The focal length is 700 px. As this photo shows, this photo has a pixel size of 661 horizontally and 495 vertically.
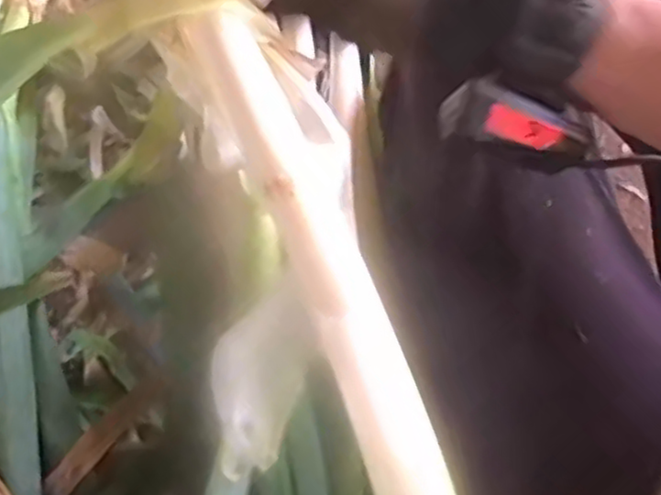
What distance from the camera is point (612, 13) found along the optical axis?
0.317 meters

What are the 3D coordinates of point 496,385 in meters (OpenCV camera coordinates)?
(0.096, 0.077, 0.407)

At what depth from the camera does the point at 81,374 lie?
0.828 meters

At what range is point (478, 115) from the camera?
0.329 m

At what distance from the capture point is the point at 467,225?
40.1 centimetres

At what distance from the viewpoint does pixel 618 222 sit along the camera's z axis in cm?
44.3

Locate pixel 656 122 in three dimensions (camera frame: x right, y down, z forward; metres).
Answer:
(0.162, -0.063, 0.341)

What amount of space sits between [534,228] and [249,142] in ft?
0.669

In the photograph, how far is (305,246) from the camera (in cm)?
26.9

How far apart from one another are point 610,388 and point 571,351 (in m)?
0.028

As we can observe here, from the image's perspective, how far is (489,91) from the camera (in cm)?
33.0

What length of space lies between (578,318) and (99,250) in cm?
34.1

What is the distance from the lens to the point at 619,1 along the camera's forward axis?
318 millimetres

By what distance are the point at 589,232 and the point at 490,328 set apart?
0.300 ft

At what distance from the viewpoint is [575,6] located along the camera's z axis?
12.49 inches

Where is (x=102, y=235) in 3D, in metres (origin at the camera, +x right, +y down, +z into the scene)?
(-0.175, -0.012, 0.538)
